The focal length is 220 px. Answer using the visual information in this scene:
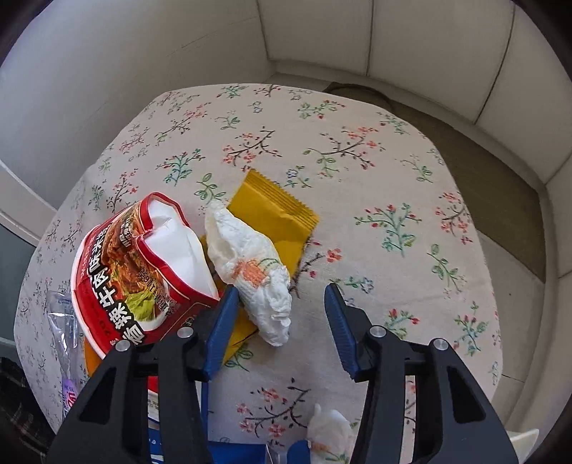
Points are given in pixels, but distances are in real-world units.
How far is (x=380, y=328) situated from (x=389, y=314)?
61 millimetres

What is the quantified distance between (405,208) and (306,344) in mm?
127

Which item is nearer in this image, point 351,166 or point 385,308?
point 385,308

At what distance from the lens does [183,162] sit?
0.640 feet

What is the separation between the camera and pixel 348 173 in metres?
0.17

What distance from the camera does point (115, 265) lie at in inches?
3.65

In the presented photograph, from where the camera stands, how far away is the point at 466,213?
148mm

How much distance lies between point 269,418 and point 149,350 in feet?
0.32

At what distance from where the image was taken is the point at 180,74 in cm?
43.0

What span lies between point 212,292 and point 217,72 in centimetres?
71.1

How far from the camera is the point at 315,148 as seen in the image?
18.5 cm

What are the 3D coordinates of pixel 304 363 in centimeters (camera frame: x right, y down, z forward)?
(1.4, 8.0, 12.2)

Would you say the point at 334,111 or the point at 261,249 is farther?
the point at 334,111

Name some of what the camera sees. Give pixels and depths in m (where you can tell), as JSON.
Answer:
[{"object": "crushed red noodle bowl", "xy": [136, 271], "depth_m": 0.092}, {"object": "blue carton", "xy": [232, 453]}, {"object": "yellow wrapper", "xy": [275, 217], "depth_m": 0.138}, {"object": "white crumpled tissue", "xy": [250, 271], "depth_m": 0.114}]

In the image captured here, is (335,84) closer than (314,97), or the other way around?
(314,97)

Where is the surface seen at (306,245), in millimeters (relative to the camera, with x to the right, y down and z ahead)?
(16, 7, 147)

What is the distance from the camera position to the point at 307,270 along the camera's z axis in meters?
0.14

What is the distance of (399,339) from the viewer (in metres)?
0.07
